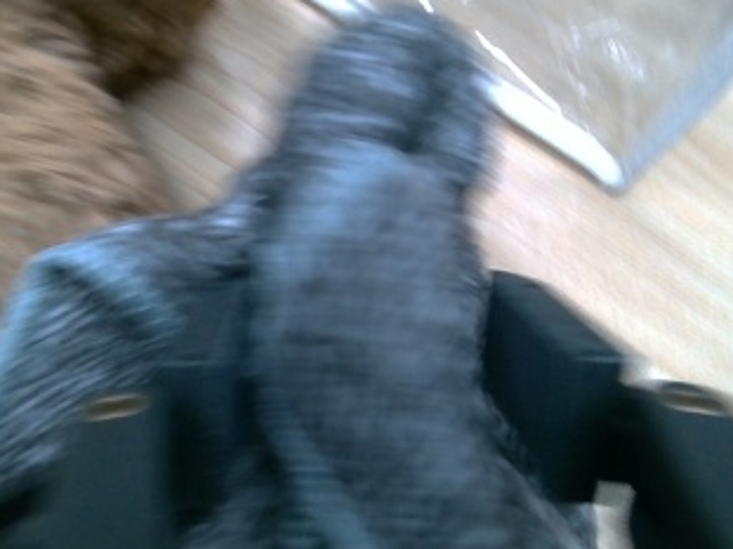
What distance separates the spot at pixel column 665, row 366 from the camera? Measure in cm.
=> 16.3cm from the camera.
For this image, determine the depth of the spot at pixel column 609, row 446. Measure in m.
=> About 0.076m.
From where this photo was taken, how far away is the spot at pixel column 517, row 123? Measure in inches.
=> That's 7.8in.
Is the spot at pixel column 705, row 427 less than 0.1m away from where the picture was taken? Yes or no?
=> yes
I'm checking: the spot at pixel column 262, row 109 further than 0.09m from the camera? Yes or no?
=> yes
